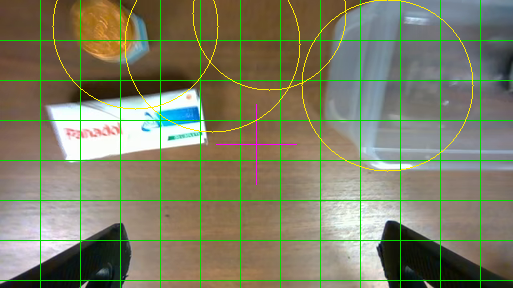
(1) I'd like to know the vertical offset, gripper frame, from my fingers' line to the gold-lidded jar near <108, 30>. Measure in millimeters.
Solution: 65 millimetres up.
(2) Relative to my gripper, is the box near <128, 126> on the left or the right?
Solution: Left.
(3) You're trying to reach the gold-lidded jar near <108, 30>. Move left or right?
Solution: Left.
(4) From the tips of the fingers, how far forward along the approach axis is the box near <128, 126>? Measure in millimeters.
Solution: Approx. 133 millimetres.
